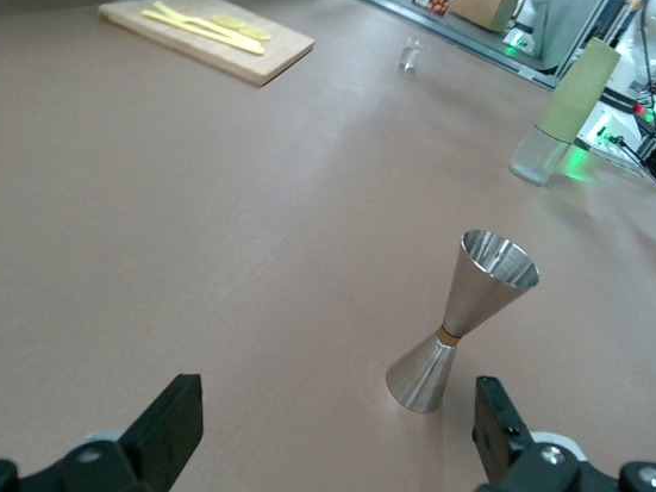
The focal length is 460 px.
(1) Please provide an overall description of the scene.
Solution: A metallic, hourglass-shaped double-ended cup stands on a plain tabletop between two black gripper fingers. A light wooden board with yellowish-green pieces lies at the upper left, and a small clear object stands near the top. At the upper right are a pale green and clear container and some white equipment with cables and green lights.
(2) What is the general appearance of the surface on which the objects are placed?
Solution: The objects are placed on a smooth, plain surface of a pinkish-brown or beige colour.
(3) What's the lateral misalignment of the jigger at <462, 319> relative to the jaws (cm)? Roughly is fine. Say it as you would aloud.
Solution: Right by six centimetres
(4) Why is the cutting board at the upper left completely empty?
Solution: The board is not empty, as several yellowish-green pieces are lying on it.
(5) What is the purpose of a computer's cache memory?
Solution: Cache memory stores frequently used data close to the processor so that it can be accessed more quickly.
